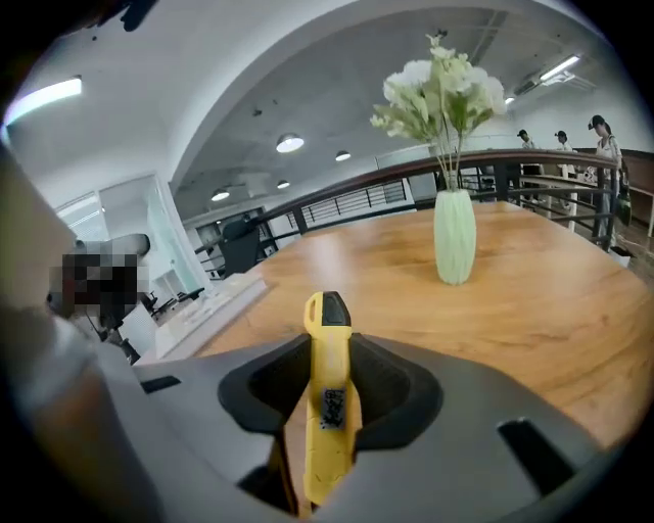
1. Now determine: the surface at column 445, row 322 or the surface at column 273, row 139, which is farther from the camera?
the surface at column 273, row 139
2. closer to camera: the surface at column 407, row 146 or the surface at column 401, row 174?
the surface at column 401, row 174
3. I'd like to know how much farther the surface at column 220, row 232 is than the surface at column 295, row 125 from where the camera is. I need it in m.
1.96 m
